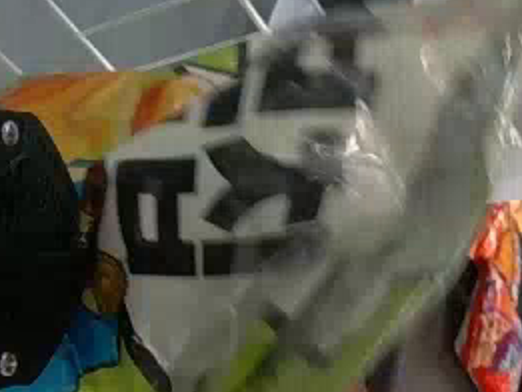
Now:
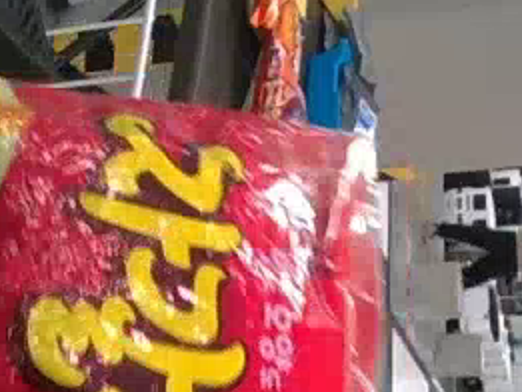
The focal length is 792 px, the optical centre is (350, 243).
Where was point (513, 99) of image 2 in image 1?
out of view
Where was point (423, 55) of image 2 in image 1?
out of view
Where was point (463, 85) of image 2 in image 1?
out of view
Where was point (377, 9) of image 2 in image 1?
out of view
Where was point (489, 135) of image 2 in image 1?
out of view
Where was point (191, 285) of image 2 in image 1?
out of view
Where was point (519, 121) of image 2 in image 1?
out of view
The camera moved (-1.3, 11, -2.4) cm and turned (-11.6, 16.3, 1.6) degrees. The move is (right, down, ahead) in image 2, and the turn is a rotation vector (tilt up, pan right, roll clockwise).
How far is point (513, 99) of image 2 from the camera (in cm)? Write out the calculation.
Match in image 1: out of view, so can't triangulate
Depth by eye ≈ 206.5 cm
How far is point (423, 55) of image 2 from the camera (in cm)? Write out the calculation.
Match in image 1: out of view, so can't triangulate
Depth by eye ≈ 194.3 cm
